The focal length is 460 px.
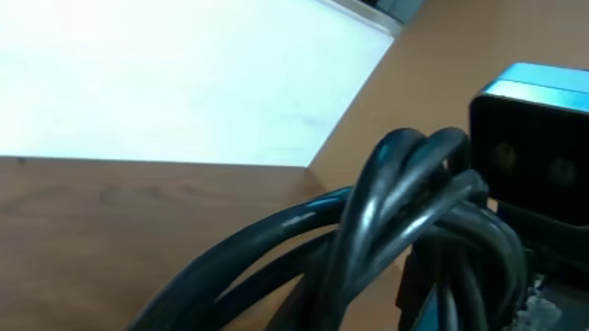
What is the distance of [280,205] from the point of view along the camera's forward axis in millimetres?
922

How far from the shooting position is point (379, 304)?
82.4cm

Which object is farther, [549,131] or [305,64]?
[305,64]

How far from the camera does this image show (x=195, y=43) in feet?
2.322

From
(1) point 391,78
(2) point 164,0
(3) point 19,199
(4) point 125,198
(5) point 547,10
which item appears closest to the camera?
(3) point 19,199

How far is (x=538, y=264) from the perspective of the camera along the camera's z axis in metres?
0.162

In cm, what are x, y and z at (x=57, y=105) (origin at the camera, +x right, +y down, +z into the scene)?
(-32.5, -8.2, 63.1)

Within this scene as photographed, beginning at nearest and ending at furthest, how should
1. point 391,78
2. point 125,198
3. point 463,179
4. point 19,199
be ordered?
point 463,179, point 19,199, point 125,198, point 391,78

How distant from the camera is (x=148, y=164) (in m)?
0.795

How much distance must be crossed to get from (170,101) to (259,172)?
0.296 metres

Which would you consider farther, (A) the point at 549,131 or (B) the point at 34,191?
(B) the point at 34,191

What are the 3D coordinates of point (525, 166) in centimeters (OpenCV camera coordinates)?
(7.1, 0.1, 14.3)

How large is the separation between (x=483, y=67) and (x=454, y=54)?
0.064 m

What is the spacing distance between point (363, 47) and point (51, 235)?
0.687 metres

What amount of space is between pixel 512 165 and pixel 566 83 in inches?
1.09

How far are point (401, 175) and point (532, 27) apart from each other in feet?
2.859

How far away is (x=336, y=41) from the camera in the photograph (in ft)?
2.988

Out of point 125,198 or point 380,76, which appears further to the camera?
point 380,76

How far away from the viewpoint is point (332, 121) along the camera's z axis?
107.6 cm

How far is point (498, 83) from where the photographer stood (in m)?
0.144

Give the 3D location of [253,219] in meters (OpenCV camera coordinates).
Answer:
(-0.074, 0.098, 0.827)

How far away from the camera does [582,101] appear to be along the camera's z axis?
127mm

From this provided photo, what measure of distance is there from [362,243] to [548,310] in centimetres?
7.9
